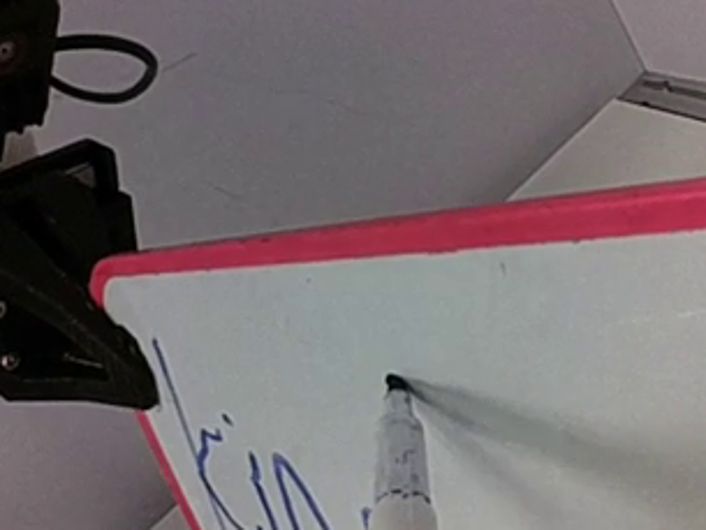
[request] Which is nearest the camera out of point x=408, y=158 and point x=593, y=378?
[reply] Point x=593, y=378
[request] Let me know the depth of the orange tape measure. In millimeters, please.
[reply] I can't tell, because I don't see any orange tape measure.
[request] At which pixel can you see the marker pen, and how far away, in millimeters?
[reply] x=399, y=526, 108 mm
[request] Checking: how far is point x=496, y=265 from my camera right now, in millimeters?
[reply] 115 mm
